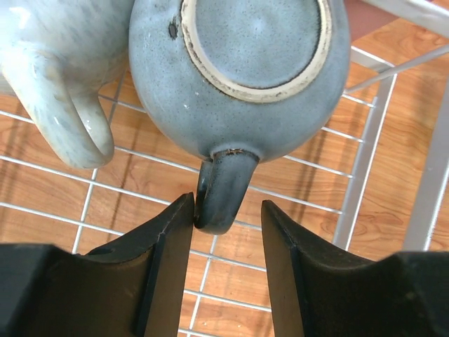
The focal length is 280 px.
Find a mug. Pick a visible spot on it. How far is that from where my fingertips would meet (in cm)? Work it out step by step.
Where the fingertips would meet: at (227, 205), depth ≈ 14.9 cm
Mug: at (239, 80), depth ≈ 9.5 cm
Ahead = object depth − fingertip depth = 9.5 − 14.9 = -5.4 cm
Right of the fingertips ≈ 0.4 cm
Down from the fingertips ≈ -5.0 cm
Total distance = √(ahead² + right² + down²) = √((-5.4)² + 0.4² + (-5.0)²) = 7.4 cm
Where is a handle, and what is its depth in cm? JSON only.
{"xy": [225, 177], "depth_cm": 11.2}
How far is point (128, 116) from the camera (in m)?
0.213
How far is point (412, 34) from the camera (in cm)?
24.7
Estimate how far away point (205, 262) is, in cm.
22.7
